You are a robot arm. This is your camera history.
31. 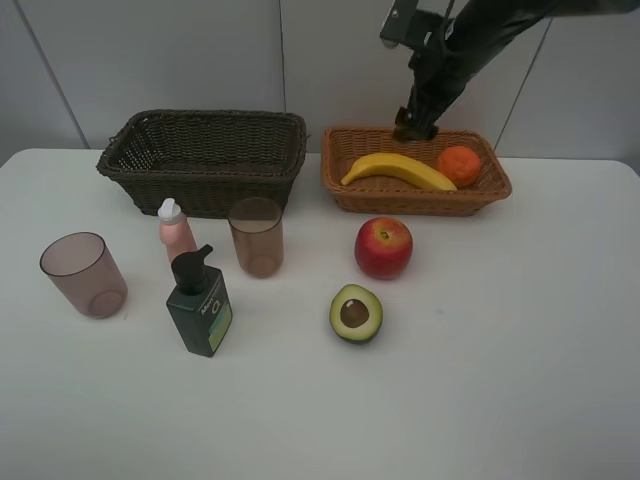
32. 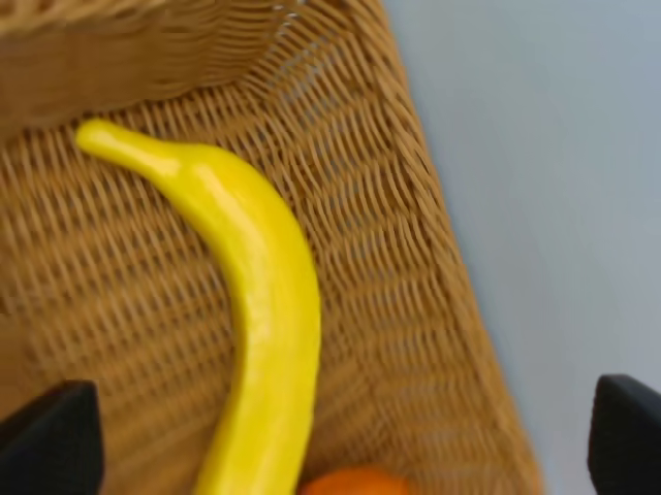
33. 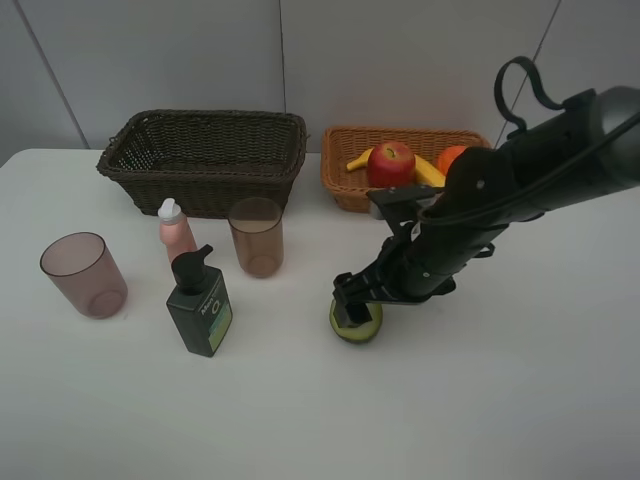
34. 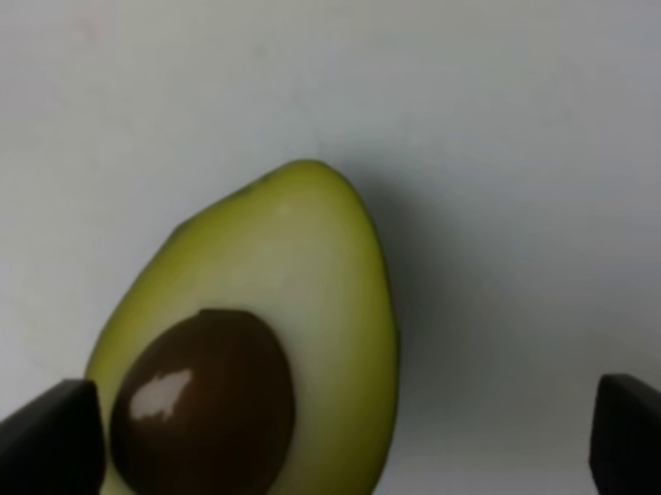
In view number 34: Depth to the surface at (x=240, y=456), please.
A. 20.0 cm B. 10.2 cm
B
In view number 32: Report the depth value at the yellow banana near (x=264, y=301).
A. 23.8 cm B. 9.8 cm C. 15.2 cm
A
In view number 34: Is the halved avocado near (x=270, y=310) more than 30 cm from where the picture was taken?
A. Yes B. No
B
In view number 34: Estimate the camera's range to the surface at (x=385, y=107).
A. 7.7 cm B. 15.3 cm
B
